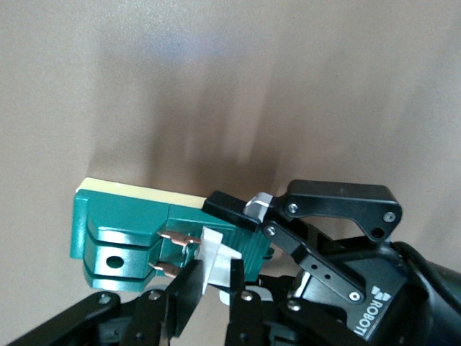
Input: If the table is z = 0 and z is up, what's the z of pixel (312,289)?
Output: 0.052 meters.
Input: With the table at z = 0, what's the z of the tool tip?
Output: 0.038 meters.
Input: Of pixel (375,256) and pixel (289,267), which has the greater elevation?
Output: Pixel (375,256).
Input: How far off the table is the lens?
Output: 0.168 meters.
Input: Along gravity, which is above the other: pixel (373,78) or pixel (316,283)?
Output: Pixel (316,283).
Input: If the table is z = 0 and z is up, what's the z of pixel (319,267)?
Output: 0.056 meters.
